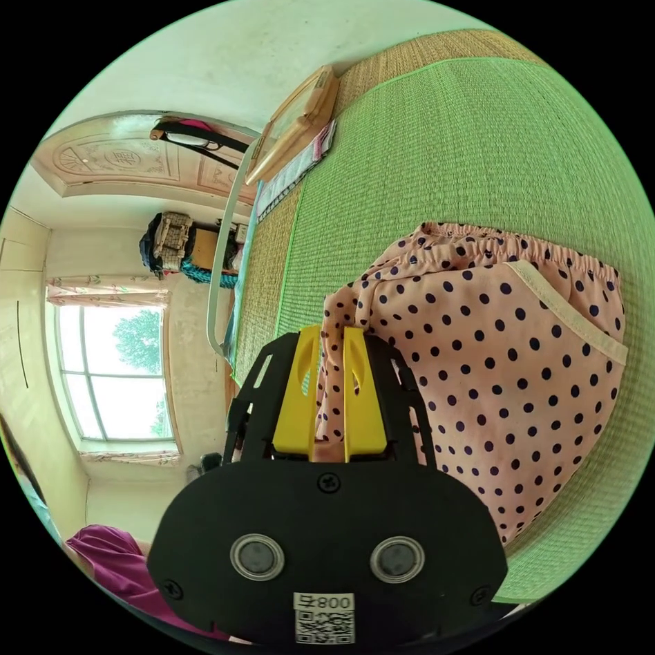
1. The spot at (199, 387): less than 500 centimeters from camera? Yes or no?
Yes
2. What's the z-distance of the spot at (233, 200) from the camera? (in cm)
59.5 centimeters
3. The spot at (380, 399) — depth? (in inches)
2.9 inches
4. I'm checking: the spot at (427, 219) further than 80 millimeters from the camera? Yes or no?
Yes
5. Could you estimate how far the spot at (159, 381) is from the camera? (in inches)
85.8 inches
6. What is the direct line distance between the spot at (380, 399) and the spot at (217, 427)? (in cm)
361.2 centimeters
